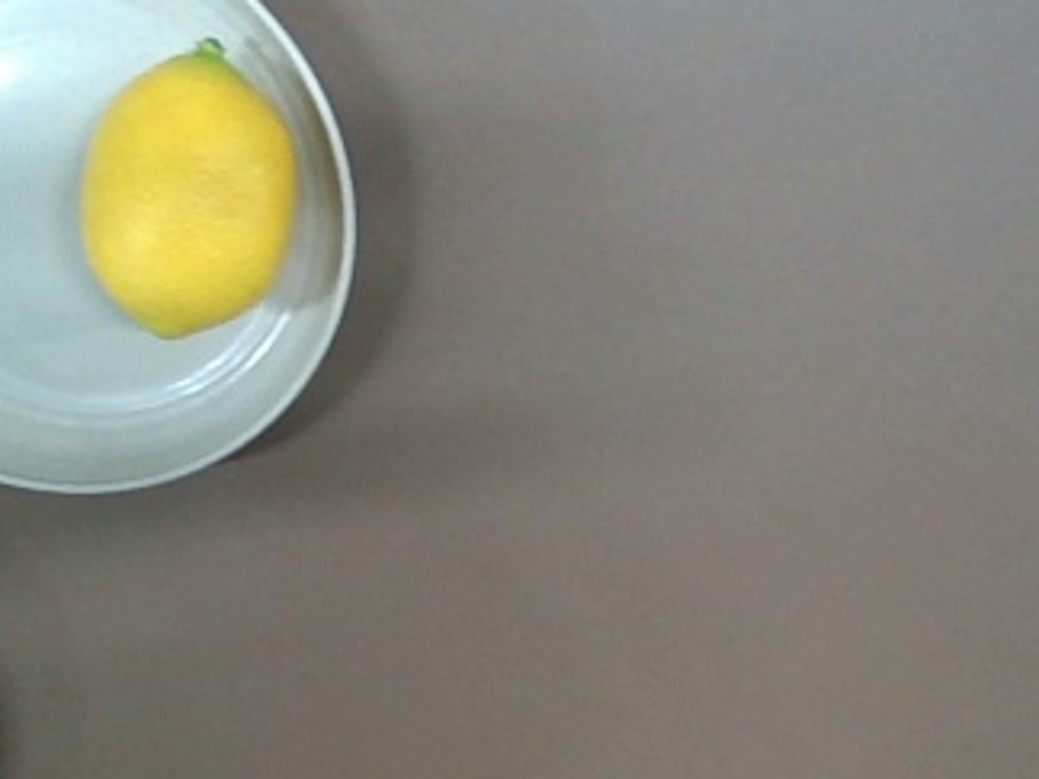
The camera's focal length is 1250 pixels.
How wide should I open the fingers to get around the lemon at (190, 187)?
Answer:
Somewhere near 7.2 centimeters.
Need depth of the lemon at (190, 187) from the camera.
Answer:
I'd say 36.7 centimeters.
